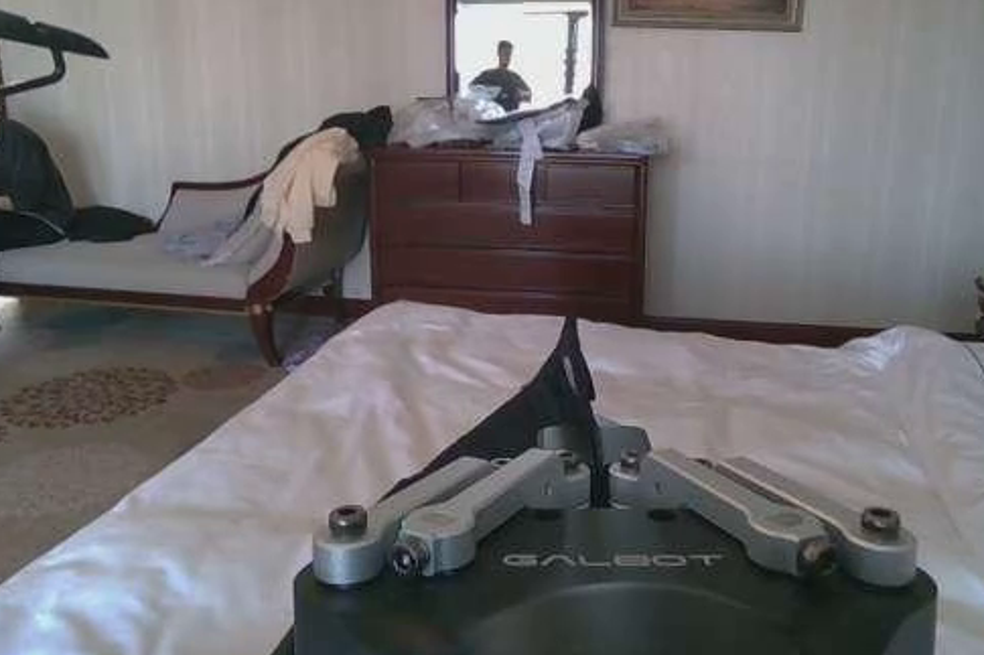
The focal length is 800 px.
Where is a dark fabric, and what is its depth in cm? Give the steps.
Location: (13, 169)
Endpoints: (8, 198), (35, 134)
Size in pixels = sqrt((35 - 8)^2 + (198 - 134)^2) = 69 px
True size ≈ 30.9 cm
Depth = focal length * true size / size in pixels = 800 * 30.9 / 69 = 358.3 cm
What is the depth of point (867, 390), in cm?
146.8
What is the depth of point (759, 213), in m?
3.601
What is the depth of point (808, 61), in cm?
343.1
